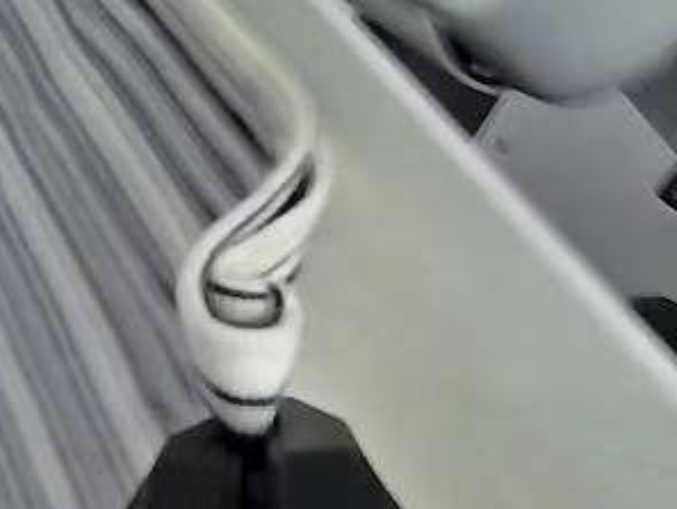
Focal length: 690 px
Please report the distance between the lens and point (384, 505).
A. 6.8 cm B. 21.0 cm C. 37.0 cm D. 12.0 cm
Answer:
A
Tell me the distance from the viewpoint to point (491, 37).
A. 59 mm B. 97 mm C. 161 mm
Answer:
C
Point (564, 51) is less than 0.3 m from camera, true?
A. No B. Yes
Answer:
B
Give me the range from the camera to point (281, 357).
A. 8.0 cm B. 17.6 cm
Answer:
A
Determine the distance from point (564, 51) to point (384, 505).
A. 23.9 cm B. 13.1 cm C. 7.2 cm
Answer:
B
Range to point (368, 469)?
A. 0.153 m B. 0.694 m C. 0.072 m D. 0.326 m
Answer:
C
